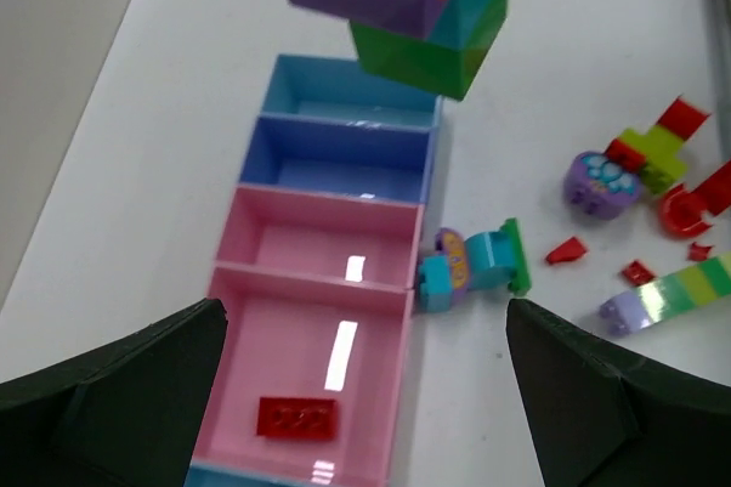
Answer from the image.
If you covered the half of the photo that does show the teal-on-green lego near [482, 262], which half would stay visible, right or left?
left
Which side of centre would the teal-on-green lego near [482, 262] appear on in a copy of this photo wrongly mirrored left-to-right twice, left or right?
right
